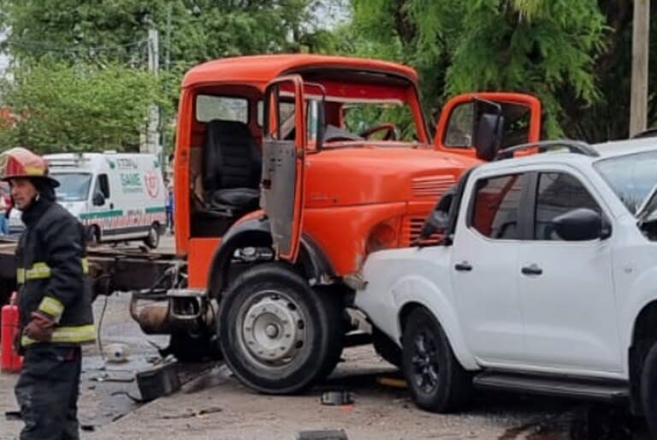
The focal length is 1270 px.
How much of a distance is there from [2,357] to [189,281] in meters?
2.18

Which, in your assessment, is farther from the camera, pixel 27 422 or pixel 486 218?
pixel 486 218

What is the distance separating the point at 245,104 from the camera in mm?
11508

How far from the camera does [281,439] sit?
8547mm

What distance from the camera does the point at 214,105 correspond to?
1141cm

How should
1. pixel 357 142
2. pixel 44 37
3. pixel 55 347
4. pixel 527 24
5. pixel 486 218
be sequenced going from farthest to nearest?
pixel 44 37, pixel 527 24, pixel 357 142, pixel 486 218, pixel 55 347

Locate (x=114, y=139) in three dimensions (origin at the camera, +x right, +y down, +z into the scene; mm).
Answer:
(-7637, -2881, 45406)

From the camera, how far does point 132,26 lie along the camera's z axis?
53750 mm

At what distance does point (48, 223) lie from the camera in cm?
723

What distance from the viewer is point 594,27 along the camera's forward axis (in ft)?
49.2

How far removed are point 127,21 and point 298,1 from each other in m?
8.92

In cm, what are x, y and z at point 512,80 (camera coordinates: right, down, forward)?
(219, -166, 1515)

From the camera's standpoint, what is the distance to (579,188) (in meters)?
8.19

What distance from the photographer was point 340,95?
11.4 meters

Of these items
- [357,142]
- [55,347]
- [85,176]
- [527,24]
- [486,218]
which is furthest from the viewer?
[85,176]

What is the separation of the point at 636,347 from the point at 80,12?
48.6 metres

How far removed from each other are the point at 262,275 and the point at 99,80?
116 ft

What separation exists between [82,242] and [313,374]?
3.19 m

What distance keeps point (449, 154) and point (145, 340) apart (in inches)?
208

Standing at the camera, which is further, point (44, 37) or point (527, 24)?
point (44, 37)

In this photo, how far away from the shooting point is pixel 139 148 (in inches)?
1982

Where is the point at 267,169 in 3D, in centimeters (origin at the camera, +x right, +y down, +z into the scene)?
(-48, -40, 1003)
